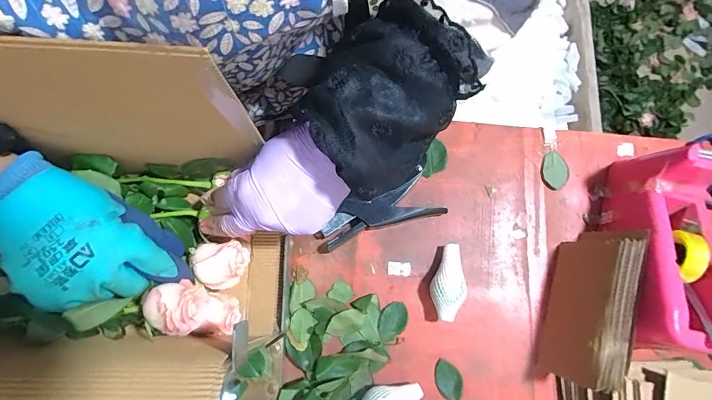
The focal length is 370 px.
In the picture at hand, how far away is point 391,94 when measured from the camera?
9.72 inches

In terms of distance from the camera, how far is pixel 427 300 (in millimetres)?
419

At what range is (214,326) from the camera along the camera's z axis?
328 millimetres

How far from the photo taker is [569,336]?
1.235ft

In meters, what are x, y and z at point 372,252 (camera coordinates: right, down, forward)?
(0.019, 0.061, 0.432)

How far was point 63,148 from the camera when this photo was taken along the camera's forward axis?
30.8 centimetres

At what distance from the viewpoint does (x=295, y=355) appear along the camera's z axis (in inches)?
15.75

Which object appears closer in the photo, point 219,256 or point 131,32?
point 131,32

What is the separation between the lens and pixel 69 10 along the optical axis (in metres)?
0.176

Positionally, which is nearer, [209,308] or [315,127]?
[315,127]

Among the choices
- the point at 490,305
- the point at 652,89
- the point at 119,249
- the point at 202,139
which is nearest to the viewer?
the point at 119,249

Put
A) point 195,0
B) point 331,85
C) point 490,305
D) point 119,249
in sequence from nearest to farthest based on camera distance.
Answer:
point 195,0 < point 331,85 < point 119,249 < point 490,305

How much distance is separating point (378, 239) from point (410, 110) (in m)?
0.215

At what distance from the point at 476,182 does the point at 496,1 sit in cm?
24.2

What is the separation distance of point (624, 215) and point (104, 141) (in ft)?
1.681

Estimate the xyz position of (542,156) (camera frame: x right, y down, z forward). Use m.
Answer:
(0.225, -0.053, 0.453)

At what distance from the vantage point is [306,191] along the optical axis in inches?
11.17

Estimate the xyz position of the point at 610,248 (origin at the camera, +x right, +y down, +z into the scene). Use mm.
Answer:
(252, 47, 369)

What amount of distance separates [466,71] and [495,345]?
1.011 ft

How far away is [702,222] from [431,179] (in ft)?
0.869

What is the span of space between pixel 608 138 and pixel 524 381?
304 mm

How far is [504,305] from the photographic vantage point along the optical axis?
1.381 feet

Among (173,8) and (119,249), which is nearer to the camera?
(173,8)
